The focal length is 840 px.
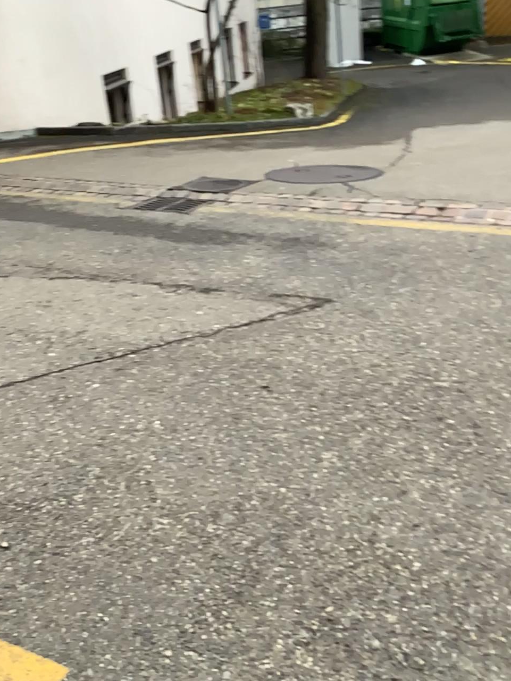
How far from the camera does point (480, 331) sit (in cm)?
373

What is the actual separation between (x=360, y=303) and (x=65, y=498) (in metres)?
1.95

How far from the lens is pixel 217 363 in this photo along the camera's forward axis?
11.7ft

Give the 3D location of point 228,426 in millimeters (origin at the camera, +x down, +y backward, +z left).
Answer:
(310, -3041, 95)

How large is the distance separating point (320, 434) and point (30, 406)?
1.15 meters

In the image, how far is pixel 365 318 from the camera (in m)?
3.92

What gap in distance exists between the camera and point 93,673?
1.99 m

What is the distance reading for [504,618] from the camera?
2088mm

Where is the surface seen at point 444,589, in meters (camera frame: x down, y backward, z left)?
(0.64, -2.19, -0.49)

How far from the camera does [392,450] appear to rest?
284 centimetres

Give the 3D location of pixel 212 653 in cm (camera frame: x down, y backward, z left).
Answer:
(75, -203, 10)

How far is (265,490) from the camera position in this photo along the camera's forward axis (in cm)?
265

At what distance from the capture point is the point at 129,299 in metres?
4.33

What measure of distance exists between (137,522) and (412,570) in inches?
32.2

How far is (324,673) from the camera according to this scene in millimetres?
1955
